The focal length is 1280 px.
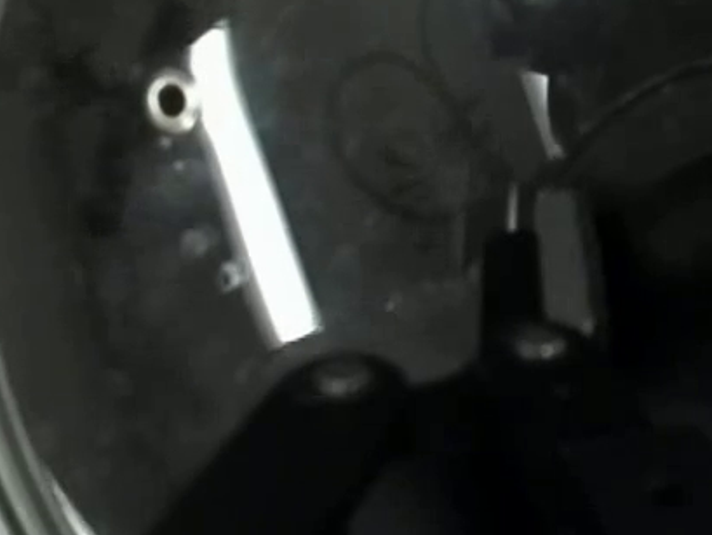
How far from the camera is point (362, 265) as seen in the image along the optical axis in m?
0.22

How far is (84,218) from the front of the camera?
23.1 centimetres

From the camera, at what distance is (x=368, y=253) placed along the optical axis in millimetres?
221

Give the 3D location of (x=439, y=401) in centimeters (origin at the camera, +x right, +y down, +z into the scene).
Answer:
(0.8, 1.3, 12.5)

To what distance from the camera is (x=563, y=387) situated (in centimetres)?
11.9

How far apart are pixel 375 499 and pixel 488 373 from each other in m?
0.02

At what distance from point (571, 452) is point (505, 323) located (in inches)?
1.42

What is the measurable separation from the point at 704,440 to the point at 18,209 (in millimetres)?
156

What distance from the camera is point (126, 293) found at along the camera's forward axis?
0.766 feet

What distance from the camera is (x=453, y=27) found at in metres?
0.21

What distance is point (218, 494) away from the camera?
107 millimetres

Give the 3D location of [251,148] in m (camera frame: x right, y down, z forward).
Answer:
(-0.018, -0.021, 0.223)

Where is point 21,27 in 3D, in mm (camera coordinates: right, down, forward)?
(-56, -41, 224)

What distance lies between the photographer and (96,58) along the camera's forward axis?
0.23 metres

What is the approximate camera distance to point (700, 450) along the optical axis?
0.332 ft

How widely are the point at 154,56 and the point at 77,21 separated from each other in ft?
0.05
